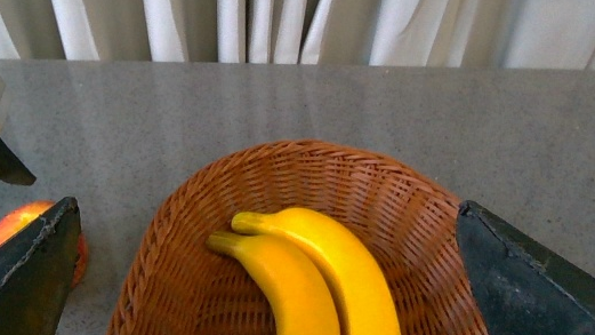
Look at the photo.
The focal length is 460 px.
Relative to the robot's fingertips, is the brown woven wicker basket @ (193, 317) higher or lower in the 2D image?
lower
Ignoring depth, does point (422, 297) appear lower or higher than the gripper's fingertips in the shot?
lower
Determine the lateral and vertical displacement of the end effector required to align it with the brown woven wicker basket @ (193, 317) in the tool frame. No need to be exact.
3 cm to the left, then 21 cm down
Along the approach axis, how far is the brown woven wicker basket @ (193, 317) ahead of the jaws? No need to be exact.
~12 cm
